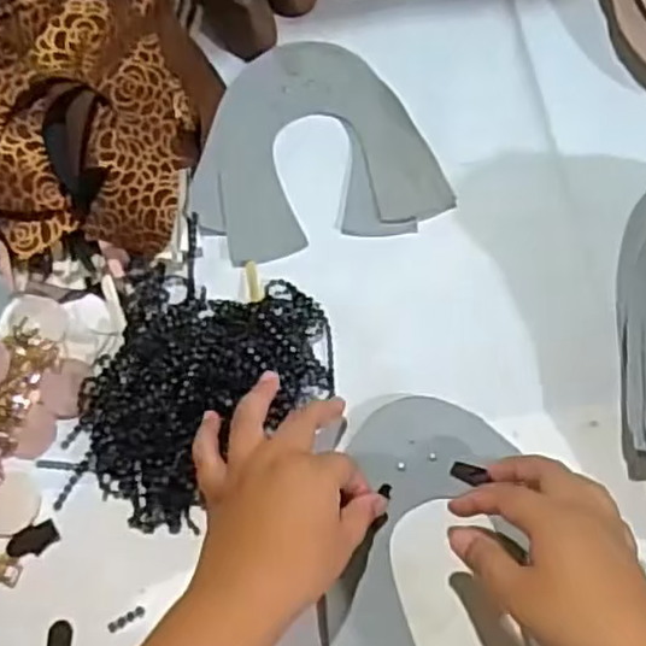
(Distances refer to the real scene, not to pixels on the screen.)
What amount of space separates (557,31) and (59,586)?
504 millimetres

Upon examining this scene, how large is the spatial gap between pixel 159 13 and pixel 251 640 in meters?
0.39

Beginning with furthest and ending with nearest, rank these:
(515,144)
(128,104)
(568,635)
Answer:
(515,144)
(128,104)
(568,635)

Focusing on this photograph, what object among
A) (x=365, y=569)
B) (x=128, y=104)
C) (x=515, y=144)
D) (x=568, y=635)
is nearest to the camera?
(x=568, y=635)

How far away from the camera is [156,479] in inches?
18.34

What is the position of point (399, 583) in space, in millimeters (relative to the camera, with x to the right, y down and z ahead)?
(43, 145, 452)

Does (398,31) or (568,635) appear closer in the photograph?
(568,635)

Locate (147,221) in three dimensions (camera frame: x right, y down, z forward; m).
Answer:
(-0.110, -0.064, 0.515)

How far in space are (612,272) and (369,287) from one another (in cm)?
15.7

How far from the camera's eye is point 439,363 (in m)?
0.51

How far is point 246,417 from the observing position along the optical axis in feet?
1.44

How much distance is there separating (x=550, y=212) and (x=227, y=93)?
0.794 ft

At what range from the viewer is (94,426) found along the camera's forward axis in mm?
494

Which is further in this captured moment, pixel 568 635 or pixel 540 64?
pixel 540 64

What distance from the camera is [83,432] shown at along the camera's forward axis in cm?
50.0

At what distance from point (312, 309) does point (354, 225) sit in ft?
0.22

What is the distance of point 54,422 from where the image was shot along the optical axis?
0.50m

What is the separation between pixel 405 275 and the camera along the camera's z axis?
0.54 metres

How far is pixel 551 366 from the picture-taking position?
501 mm

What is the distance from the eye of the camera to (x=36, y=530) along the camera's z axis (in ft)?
1.56

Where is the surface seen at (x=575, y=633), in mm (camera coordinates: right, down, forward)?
(110, 135, 351)

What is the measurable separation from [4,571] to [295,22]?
433 mm

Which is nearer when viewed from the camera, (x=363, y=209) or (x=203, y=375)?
(x=203, y=375)
